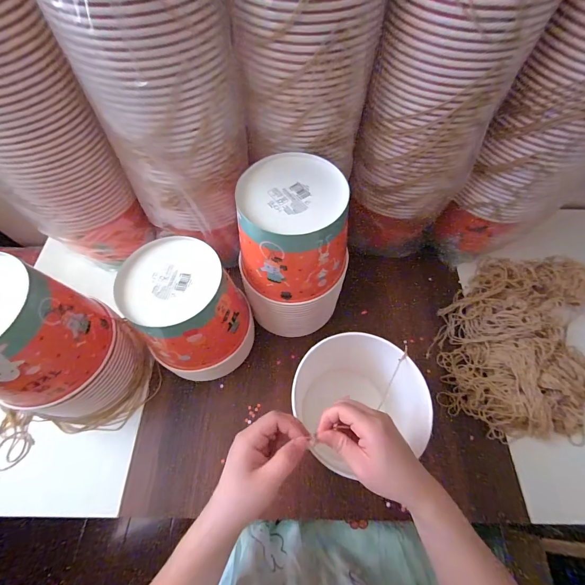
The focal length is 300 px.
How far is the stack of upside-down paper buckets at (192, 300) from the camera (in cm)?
44.8
